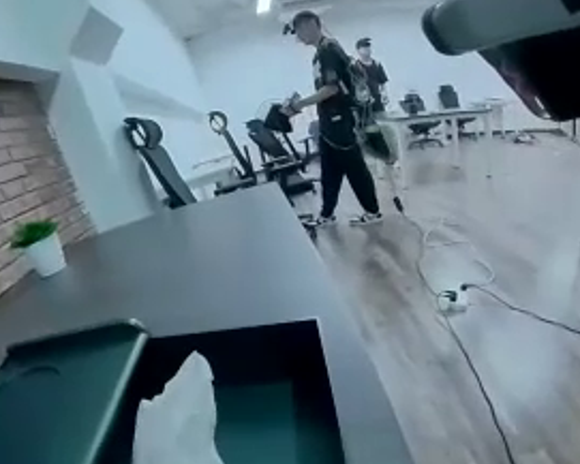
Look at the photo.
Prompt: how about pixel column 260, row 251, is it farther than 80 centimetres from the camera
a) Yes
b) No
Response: b)

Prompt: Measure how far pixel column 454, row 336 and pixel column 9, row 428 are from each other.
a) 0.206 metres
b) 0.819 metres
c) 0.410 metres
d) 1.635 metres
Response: d)

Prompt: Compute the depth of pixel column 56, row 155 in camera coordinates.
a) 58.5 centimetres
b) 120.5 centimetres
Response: b)

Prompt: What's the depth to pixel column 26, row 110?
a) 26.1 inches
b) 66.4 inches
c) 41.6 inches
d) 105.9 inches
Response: c)

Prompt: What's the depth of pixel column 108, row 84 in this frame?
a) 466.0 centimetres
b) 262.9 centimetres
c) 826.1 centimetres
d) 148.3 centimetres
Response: d)

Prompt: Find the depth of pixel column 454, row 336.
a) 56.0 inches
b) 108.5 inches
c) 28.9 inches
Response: a)

